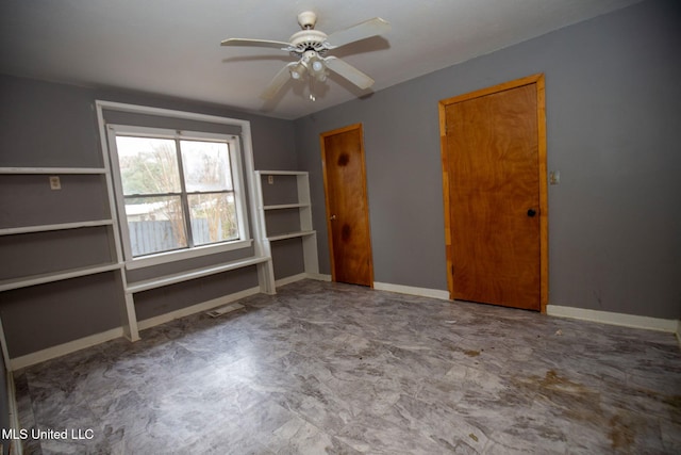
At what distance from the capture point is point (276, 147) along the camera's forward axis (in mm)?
4762

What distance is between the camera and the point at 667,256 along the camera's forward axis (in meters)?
2.42

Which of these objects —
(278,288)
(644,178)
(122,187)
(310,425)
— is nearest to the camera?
(310,425)

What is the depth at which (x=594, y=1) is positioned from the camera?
2.31m

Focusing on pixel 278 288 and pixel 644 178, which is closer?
pixel 644 178

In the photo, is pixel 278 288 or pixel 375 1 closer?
pixel 375 1

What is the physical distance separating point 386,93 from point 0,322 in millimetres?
4319

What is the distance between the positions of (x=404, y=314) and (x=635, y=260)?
2.00 meters

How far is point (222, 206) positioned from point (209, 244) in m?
0.55

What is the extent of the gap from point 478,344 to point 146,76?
3827 mm

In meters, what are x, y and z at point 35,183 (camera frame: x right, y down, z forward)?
(-2.74, -0.39, 2.79)

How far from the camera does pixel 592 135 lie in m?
2.62

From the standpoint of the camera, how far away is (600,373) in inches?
80.0

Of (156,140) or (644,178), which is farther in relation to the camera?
(156,140)

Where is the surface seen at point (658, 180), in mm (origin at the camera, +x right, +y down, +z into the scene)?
(2465, -363, 2408)

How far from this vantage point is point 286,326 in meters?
3.21

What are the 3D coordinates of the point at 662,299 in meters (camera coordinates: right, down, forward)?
(2.56, 0.58, 2.47)

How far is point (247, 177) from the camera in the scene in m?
4.36

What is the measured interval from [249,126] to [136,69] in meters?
1.56

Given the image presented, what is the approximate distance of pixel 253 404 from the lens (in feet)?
6.59

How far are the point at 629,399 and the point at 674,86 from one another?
224 cm

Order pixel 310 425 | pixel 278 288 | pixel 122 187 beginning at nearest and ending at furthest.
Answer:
pixel 310 425 < pixel 122 187 < pixel 278 288

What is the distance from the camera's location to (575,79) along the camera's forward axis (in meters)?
2.65
